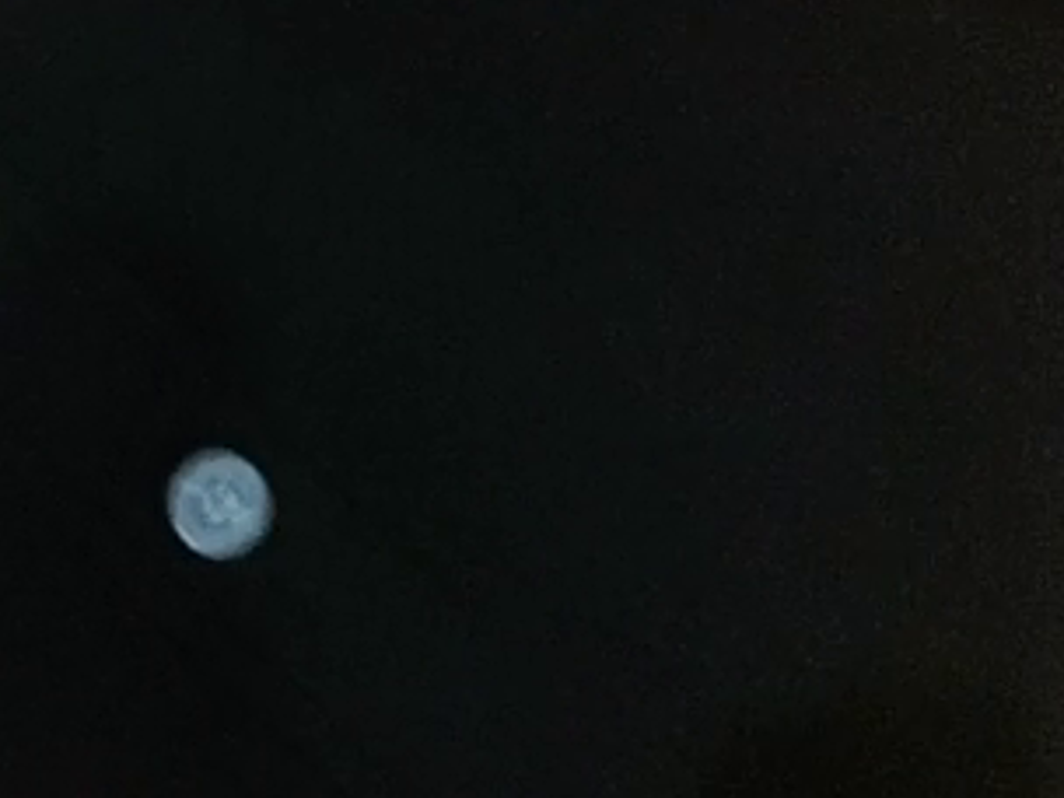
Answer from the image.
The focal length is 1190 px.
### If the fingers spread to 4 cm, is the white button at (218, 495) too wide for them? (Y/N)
N

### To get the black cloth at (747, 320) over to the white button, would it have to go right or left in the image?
left

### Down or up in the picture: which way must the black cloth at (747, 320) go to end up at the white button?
down

